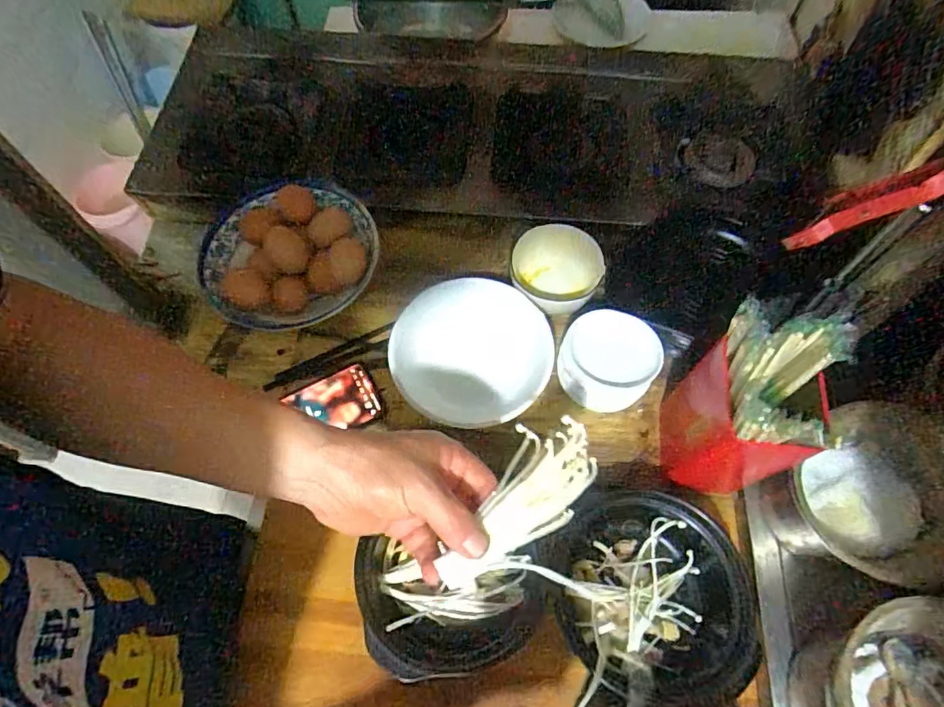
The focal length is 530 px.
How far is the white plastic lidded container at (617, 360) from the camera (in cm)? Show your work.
Edges: (556, 360), (664, 360)
Real size ≈ 11.3 cm
Apparent size = 664 − 556 = 108 px
Depth = focal length × real size ÷ apparent size = 530 × 11.3 ÷ 108 = 55.5 cm
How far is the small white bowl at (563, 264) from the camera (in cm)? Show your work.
Edges: (510, 270), (606, 270)
Real size ≈ 11.3 cm
Apparent size = 606 − 510 = 96 px
Depth = focal length × real size ÷ apparent size = 530 × 11.3 ÷ 96 = 62.4 cm
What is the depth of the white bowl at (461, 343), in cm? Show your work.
Edges: (387, 353), (554, 353)
Real size ≈ 18.2 cm
Apparent size = 554 − 387 = 167 px
Depth = focal length × real size ÷ apparent size = 530 × 18.2 ÷ 167 = 57.8 cm
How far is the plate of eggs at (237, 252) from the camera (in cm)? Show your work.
Edges: (199, 257), (379, 257)
Real size ≈ 21.4 cm
Apparent size = 379 − 199 = 180 px
Depth = focal length × real size ÷ apparent size = 530 × 21.4 ÷ 180 = 63.0 cm
